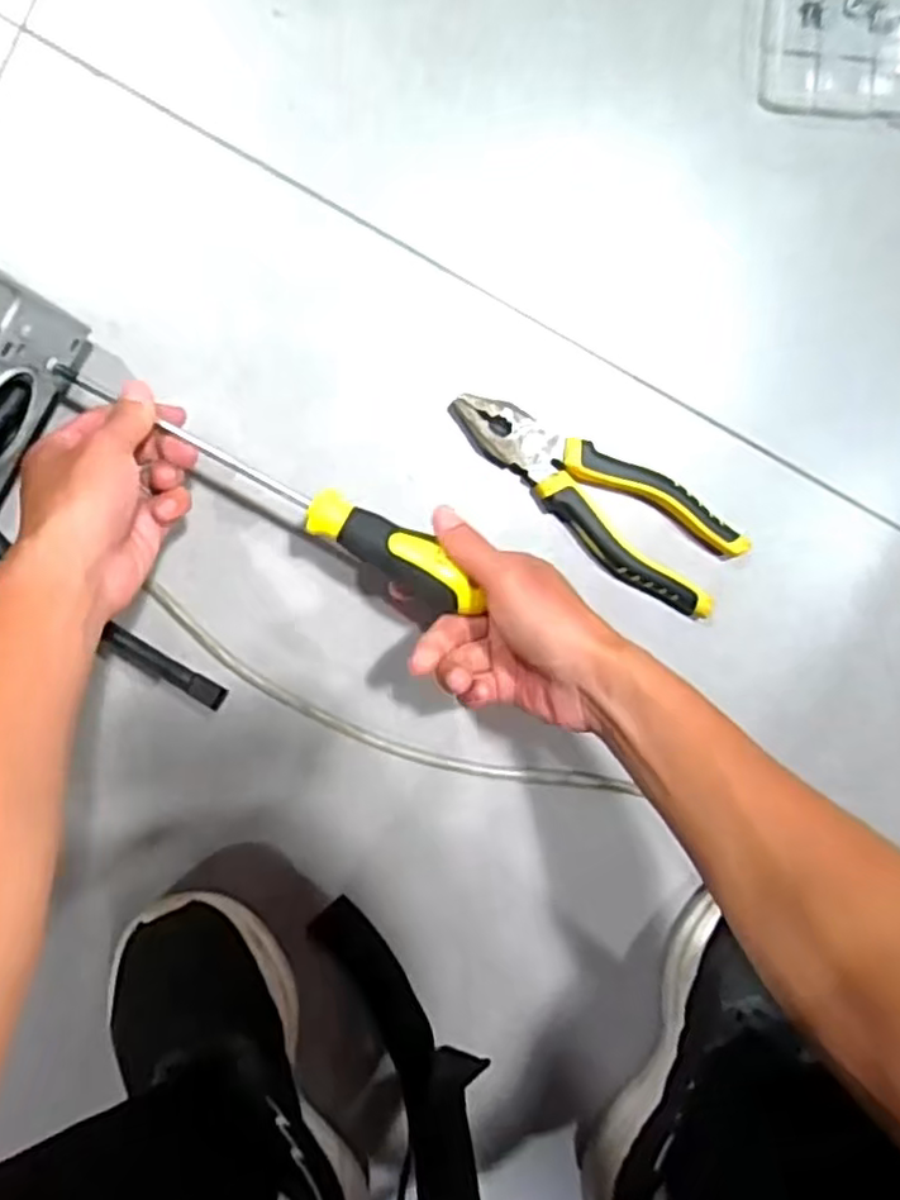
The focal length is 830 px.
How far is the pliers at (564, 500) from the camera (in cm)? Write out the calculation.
Edge pixels: (460, 394), (732, 557)
Actual size parallel to the image plane ≈ 19.1 cm
Apparent size = √((732 - 460)² + (557 - 394)²) = 317 px
Distance from the camera = focal length × actual size / apparent size = 830 × 19.1 / 317 = 50.0 cm
